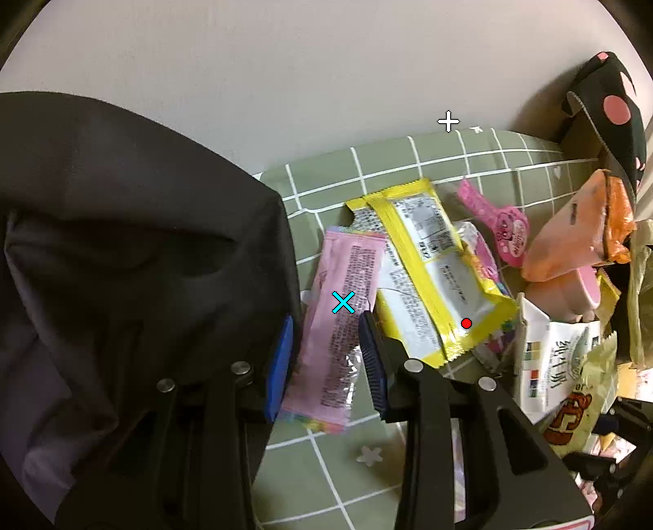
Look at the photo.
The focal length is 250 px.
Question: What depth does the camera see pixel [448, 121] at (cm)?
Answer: 19.5 cm

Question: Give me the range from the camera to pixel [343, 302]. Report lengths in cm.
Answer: 13.1 cm

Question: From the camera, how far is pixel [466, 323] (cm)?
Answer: 13.4 cm

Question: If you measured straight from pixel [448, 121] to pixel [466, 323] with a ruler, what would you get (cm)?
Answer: 18.9 cm

